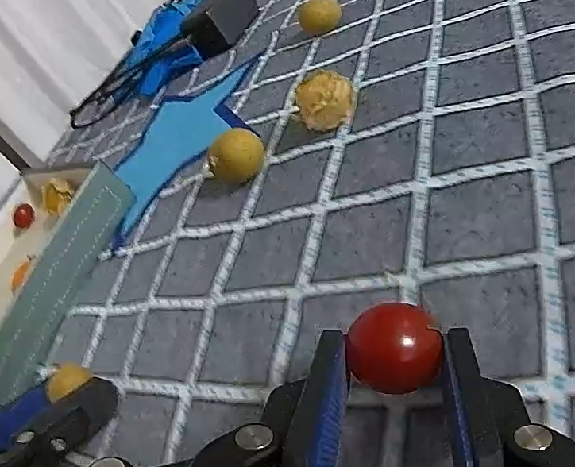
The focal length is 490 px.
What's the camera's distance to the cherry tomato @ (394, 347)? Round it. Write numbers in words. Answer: Eleven centimetres
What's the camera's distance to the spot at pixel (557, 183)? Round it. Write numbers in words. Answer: Fourteen centimetres
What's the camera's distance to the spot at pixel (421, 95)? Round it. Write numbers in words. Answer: Twenty centimetres
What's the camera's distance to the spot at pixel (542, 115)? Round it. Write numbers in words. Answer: Fifteen centimetres
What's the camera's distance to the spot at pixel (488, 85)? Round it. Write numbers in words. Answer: Eighteen centimetres
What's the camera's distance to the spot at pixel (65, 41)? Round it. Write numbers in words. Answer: Eighty-nine centimetres
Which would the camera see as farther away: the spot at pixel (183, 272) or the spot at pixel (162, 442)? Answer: The spot at pixel (183, 272)
